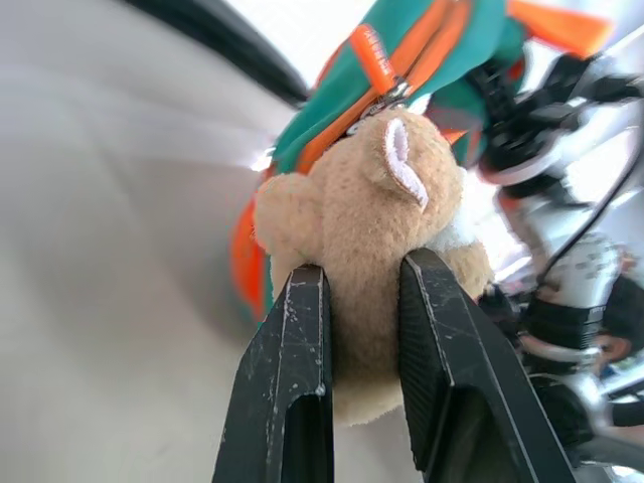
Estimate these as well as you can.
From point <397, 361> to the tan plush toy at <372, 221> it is 29 millimetres.
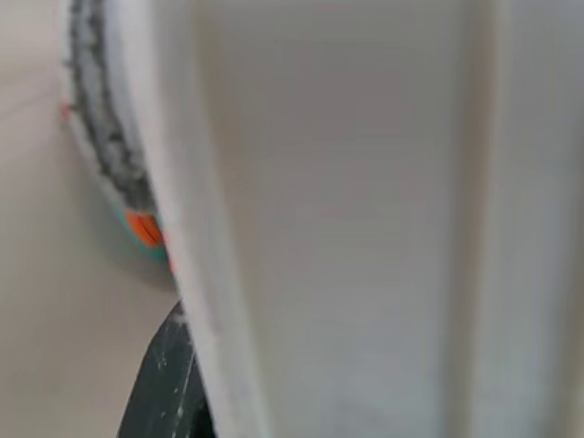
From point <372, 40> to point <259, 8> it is 10 millimetres.
